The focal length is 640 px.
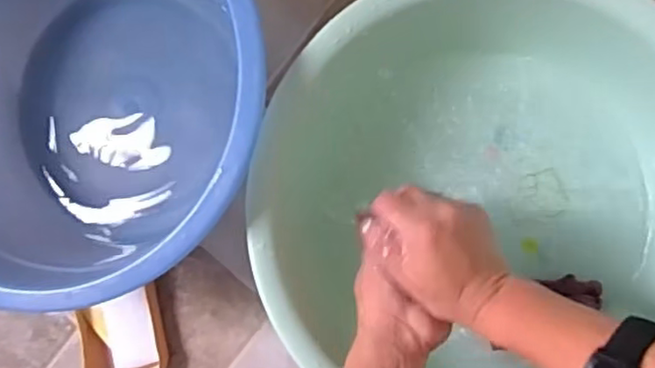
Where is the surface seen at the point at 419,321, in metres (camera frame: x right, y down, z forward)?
(0.068, 0.100, 0.463)

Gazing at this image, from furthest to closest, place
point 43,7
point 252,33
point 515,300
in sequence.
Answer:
point 43,7
point 252,33
point 515,300

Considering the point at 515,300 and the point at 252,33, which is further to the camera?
the point at 252,33

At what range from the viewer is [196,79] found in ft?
2.30

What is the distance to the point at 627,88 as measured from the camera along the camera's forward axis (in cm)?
54.4

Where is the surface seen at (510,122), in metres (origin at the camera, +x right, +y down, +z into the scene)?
(0.173, -0.058, 0.587)

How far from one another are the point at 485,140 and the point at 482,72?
0.06 meters

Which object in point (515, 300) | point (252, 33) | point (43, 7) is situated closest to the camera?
point (515, 300)

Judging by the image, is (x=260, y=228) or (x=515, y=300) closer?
(x=515, y=300)

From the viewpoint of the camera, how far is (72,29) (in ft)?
2.23

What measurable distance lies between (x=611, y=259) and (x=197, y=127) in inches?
17.54

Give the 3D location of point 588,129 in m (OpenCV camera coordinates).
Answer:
(0.239, -0.050, 0.568)

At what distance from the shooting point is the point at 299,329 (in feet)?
1.71

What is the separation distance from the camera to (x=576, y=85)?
0.56m

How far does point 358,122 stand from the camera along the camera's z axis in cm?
58.0

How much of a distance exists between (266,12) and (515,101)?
26.1 centimetres

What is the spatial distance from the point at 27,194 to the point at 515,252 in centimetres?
49.0

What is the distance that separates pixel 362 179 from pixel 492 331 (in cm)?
20.5

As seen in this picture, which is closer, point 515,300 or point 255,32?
point 515,300

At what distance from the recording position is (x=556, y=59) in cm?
56.2

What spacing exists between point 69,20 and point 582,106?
1.686ft

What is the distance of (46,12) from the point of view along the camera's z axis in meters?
0.66

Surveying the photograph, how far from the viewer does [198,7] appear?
675 mm
